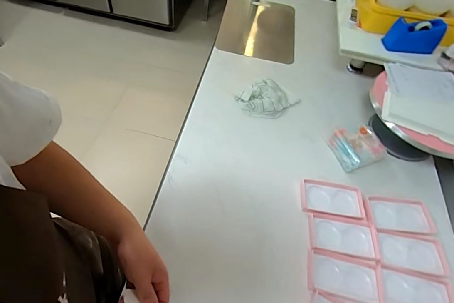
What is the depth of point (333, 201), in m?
0.690
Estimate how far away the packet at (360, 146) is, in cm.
78.4
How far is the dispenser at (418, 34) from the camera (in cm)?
83.3
